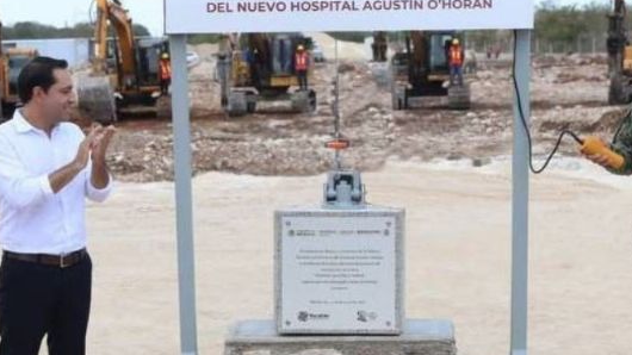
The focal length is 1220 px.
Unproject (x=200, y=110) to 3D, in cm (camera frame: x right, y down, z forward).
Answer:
(-281, -165, 3011)

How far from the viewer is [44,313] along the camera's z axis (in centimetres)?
492

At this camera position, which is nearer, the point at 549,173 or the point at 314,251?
the point at 314,251

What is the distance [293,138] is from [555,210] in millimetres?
9281

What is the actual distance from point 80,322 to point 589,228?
7.27m

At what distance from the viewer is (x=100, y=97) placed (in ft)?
79.8

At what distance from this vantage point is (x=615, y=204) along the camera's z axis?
1265 cm

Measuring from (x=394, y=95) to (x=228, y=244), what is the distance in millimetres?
16905

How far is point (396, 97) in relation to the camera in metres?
27.4

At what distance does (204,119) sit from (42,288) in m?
22.1

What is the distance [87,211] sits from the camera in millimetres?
12882

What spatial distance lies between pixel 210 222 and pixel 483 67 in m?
38.5

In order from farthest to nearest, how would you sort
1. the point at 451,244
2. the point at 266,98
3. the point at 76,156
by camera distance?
the point at 266,98
the point at 451,244
the point at 76,156

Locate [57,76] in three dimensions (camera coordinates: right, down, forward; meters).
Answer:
(-1.02, -0.40, 4.91)

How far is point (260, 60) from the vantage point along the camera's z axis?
27.7m

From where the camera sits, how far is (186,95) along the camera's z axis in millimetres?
5554

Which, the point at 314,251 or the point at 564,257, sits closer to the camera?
the point at 314,251

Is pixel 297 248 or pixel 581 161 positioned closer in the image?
pixel 297 248

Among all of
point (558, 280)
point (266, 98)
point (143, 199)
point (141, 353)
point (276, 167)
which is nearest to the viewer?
point (141, 353)

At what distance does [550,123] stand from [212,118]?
828cm

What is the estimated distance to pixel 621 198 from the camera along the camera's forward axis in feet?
42.8

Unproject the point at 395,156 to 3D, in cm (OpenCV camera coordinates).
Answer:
(118, -31, 1818)

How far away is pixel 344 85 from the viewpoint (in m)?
38.9
